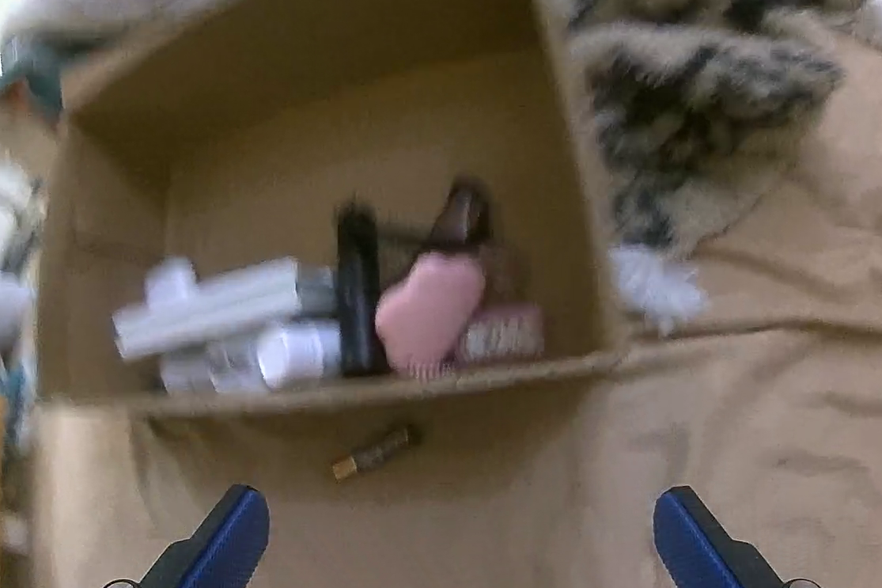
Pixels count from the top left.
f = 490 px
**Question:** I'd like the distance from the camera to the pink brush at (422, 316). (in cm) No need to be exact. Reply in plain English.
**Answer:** From the lens, the pink brush at (422, 316) is about 20 cm away.

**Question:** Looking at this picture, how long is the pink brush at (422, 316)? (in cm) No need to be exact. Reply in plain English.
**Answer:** Based on the photo, the length of the pink brush at (422, 316) is estimated at 5 cm.

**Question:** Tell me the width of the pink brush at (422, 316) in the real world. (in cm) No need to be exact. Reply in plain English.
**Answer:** In reality, the pink brush at (422, 316) is 4 cm wide.

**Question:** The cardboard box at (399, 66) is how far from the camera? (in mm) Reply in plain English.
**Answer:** The depth of the cardboard box at (399, 66) is 242 mm.

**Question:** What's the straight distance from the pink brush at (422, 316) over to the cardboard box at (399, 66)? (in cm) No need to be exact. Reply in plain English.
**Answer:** The distance separating the pink brush at (422, 316) and the cardboard box at (399, 66) is roughly 16 cm.

